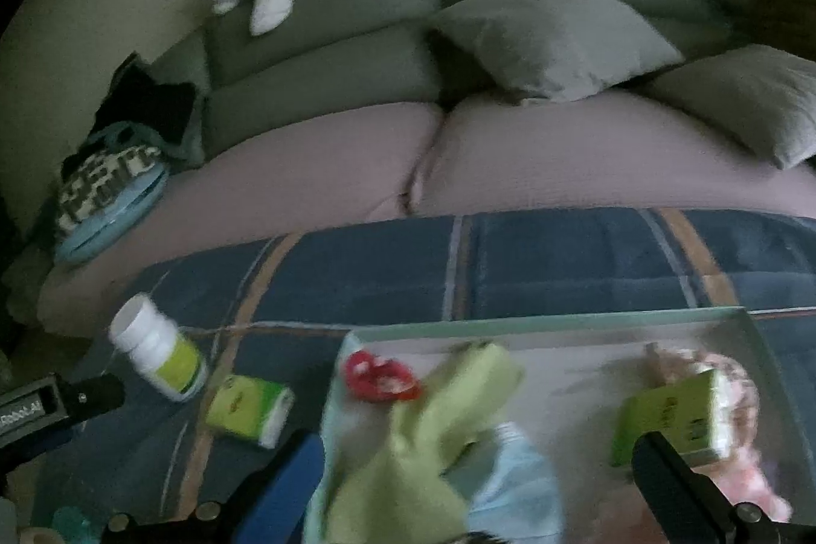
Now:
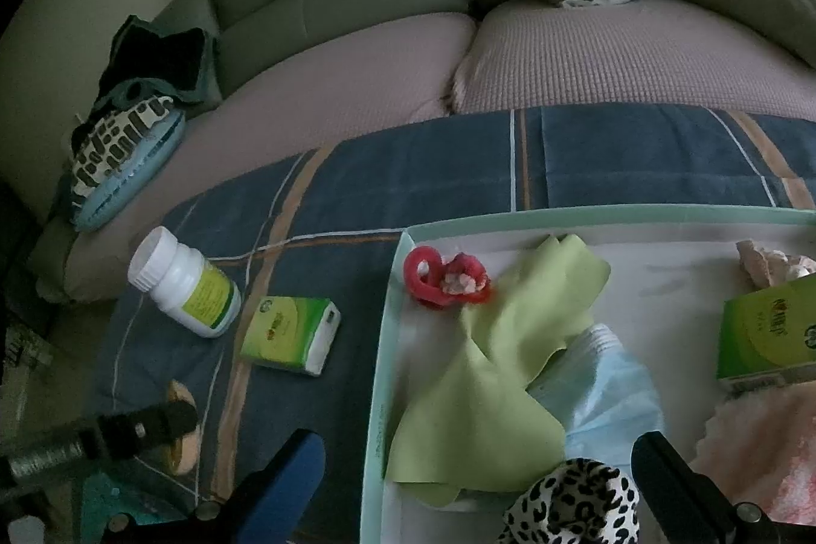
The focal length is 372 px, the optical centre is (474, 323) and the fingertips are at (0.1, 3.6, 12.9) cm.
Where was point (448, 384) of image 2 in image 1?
[375, 467]
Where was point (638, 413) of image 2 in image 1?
[537, 495]
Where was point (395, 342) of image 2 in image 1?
[337, 427]
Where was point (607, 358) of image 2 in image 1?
[509, 451]
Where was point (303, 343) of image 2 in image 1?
[260, 420]
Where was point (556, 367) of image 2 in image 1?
[466, 457]
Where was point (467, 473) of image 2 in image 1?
[389, 538]
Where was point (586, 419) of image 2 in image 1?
[488, 500]
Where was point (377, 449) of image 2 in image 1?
[317, 516]
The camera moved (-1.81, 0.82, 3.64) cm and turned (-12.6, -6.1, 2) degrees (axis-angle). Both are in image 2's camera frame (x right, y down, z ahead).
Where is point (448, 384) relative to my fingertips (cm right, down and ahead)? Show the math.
Same point in image 1: (375, 467)
Lens distortion: too large to triangulate
Depth: about 15.5 cm
Right of the camera = (x - centre x) * depth / focal length = (448 - 474) * 15.5 / 372 = -1.1 cm
Down from the camera = (y - centre y) * depth / focal length = (384 - 323) * 15.5 / 372 = 2.5 cm
Offset = (right, down, depth) - fingertips = (-1.1, 2.5, 15.5) - (0.1, 3.6, 12.9) = (-1.2, -1.1, 2.6) cm
Is that point where the fingertips would close? no
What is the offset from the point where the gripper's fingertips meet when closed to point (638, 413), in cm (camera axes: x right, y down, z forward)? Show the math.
Same point in image 1: (537, 495)
Lens distortion: too large to triangulate
Depth: about 14.3 cm
Right of the camera: about 6.9 cm
Down from the camera: about 3.8 cm
Offset = (right, down, depth) - fingertips = (6.9, 3.8, 14.3) - (0.1, 3.6, 12.9) = (6.8, 0.2, 1.4) cm
Is that point where the fingertips would close? no
